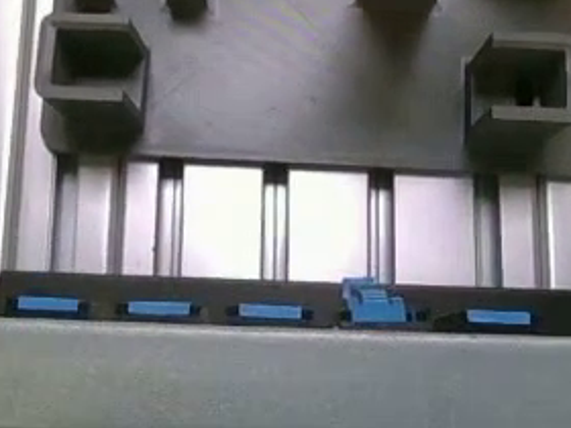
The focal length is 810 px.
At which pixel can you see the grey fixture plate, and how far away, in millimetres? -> x=286, y=49, 306 millimeters
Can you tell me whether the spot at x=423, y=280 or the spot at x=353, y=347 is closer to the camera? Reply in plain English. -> The nearer one is the spot at x=353, y=347.
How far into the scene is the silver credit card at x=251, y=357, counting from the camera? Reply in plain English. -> This photo doesn't show any silver credit card.
